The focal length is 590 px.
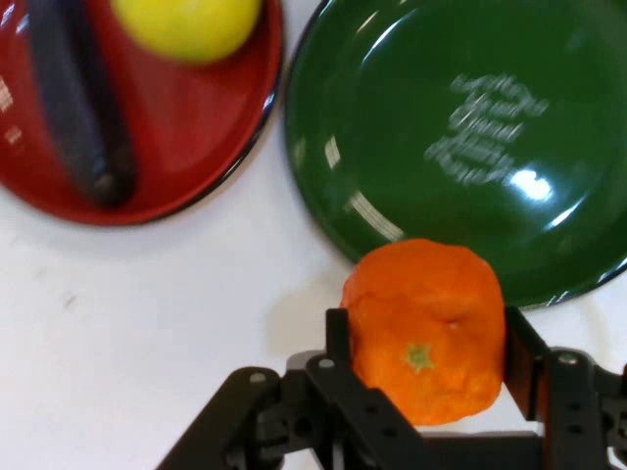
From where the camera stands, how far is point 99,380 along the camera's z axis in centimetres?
42.6

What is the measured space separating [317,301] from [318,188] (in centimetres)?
7.7

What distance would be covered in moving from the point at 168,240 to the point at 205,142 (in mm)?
73

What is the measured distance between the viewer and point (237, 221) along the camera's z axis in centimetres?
39.9

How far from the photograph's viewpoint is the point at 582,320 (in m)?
0.353

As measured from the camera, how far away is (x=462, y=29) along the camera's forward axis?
1.175ft

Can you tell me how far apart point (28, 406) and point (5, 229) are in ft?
0.432

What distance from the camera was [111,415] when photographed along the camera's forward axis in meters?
0.425

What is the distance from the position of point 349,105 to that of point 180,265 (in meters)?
0.158

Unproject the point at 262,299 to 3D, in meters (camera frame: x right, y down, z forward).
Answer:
(-0.035, 0.044, 0.398)

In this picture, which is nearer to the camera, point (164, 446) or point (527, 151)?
point (527, 151)

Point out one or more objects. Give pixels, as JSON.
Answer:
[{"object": "orange", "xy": [423, 327]}]

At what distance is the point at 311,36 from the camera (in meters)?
0.346

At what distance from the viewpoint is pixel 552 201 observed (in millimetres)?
352

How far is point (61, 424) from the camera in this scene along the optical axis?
0.434m

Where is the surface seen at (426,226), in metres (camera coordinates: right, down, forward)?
(0.070, -0.005, 0.368)

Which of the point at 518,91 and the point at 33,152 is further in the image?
the point at 33,152
